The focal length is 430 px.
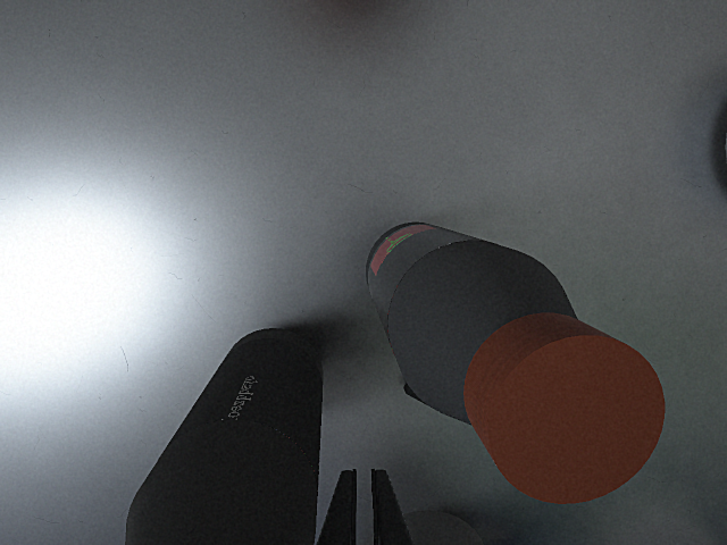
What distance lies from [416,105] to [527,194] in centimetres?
6.8

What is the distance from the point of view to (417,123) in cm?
19.6

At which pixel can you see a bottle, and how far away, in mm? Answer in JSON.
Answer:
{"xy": [241, 453], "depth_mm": 109}

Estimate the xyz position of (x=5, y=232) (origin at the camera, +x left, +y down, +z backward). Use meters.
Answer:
(0.161, -0.018, -0.191)

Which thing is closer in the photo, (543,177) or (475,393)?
(475,393)

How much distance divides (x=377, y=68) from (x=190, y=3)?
83 mm

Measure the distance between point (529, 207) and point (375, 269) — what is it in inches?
3.54

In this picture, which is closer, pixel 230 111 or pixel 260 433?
pixel 260 433

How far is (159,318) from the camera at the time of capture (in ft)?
0.67

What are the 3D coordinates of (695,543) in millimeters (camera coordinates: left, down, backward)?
(-194, 158, -250)

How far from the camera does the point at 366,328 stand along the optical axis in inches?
8.33

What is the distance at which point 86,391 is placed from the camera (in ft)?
0.68

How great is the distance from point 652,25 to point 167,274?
0.25m

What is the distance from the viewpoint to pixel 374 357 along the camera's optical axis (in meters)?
0.21

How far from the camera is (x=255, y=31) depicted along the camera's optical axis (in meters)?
0.18

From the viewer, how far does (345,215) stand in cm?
20.1

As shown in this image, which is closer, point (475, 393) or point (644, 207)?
point (475, 393)

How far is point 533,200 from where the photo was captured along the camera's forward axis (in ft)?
0.68
